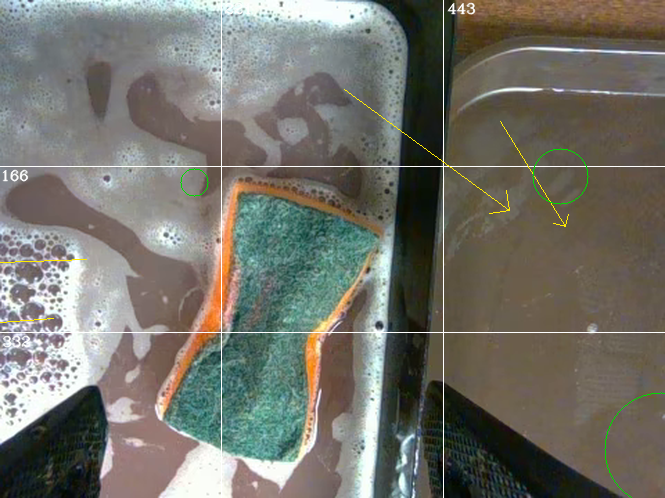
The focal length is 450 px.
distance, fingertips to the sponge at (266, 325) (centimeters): 6.1
